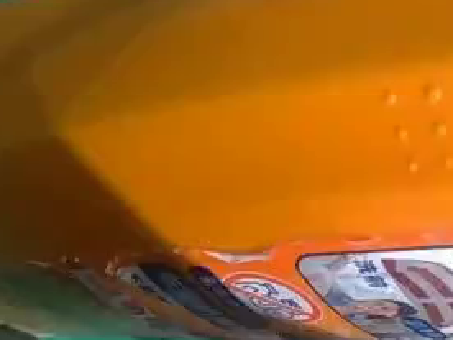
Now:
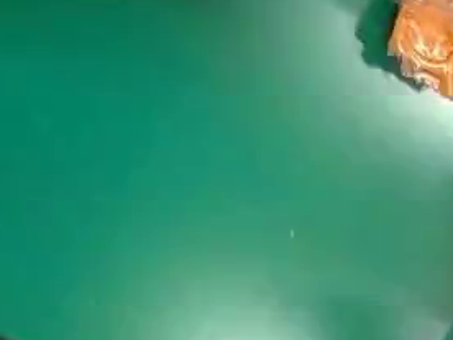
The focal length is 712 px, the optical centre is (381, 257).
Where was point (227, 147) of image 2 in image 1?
out of view
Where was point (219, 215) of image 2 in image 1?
out of view
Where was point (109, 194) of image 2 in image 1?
out of view
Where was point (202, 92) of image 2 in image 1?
out of view
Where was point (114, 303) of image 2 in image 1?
out of view
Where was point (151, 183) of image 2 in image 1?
out of view
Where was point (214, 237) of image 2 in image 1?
out of view
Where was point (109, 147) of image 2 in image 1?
out of view
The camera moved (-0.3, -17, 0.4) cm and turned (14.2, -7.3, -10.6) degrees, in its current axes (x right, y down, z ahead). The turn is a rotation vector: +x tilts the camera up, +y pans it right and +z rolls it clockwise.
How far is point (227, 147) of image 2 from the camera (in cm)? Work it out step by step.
Same point in image 1: out of view, so can't triangulate
Depth by eye ≈ 37.3 cm
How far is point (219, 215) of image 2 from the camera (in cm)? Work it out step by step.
Same point in image 1: out of view, so can't triangulate
Depth by eye ≈ 39.1 cm
